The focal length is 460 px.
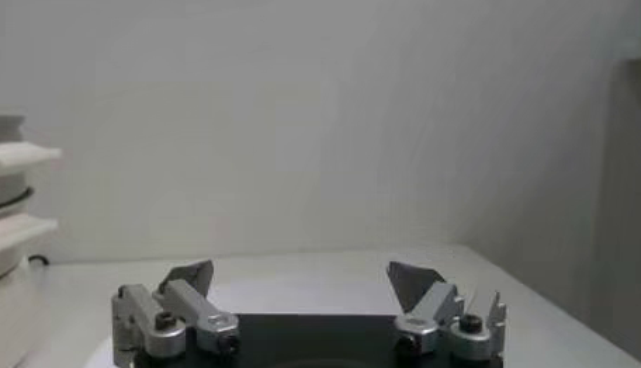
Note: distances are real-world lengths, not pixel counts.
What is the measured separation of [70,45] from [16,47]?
78 millimetres

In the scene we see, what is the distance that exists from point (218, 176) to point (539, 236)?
1.713 feet

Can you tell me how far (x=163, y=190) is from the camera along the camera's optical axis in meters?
0.671

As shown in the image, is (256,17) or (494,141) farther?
(494,141)

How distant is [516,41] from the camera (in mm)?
708

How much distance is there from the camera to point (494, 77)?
2.344ft

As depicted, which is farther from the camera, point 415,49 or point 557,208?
point 557,208

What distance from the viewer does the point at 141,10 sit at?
0.622 meters

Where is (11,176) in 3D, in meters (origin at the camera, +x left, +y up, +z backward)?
(0.258, 0.006, -0.361)

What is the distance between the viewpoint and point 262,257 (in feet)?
2.267

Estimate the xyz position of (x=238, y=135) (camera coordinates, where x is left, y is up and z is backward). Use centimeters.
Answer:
(12.3, 7.2, -67.2)

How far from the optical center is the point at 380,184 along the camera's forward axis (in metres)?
0.719

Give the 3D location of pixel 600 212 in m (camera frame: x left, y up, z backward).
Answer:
(-0.453, -0.045, -0.788)

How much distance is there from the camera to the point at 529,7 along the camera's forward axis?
0.701 m

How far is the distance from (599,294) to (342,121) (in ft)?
1.736

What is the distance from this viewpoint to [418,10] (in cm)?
67.7

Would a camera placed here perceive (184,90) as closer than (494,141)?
Yes

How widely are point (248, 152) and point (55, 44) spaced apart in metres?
0.316

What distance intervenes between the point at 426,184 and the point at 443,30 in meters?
0.233

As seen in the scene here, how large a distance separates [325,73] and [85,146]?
36.9 centimetres

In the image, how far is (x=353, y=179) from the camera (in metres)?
0.711
